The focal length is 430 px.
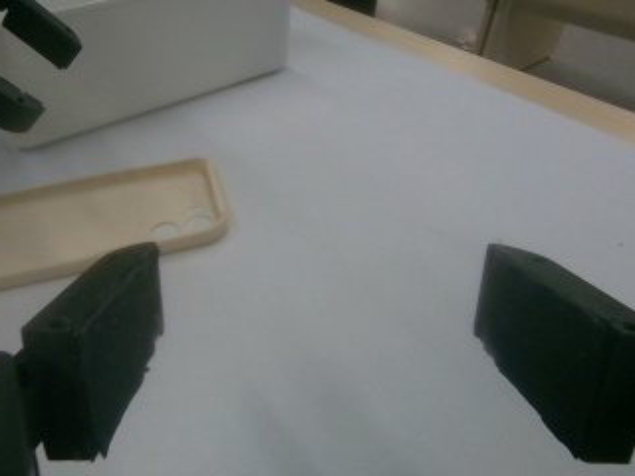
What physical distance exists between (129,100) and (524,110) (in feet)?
1.09

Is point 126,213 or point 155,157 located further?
point 155,157

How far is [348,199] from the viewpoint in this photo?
293 mm

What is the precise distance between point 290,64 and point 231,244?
25.3cm

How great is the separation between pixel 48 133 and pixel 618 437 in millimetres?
373

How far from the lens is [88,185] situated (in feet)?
0.95

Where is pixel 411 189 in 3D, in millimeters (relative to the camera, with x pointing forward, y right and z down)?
(303, 64, -33)

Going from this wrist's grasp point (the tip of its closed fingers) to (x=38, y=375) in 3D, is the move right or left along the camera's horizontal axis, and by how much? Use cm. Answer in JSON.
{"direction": "left", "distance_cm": 4.0}

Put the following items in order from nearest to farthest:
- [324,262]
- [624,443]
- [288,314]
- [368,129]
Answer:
1. [624,443]
2. [288,314]
3. [324,262]
4. [368,129]

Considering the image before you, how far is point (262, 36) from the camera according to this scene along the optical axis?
38.7cm

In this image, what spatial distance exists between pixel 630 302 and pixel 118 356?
0.26m

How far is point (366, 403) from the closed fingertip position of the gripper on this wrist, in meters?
0.11

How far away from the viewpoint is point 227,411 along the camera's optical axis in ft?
0.62

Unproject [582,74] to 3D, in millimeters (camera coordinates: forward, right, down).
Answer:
(2014, 1172, -729)

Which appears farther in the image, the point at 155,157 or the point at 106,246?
the point at 155,157

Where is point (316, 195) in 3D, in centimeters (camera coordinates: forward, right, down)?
(29.5, -0.1, -2.9)

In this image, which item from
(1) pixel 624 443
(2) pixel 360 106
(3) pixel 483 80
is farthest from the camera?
(3) pixel 483 80

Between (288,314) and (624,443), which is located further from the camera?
(288,314)

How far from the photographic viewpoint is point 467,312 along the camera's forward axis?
0.23m

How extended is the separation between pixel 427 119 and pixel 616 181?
14.0 centimetres

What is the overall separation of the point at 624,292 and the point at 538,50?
7.062 ft

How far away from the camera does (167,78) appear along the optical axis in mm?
352

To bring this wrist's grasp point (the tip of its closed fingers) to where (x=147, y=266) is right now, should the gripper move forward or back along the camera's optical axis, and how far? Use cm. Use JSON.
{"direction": "back", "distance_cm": 2.9}

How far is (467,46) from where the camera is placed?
216.3 cm

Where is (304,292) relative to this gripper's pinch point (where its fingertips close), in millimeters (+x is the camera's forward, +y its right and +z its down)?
(124, -7, 23)

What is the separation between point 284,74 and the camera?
42.0cm

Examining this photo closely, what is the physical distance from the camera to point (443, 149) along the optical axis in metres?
0.34
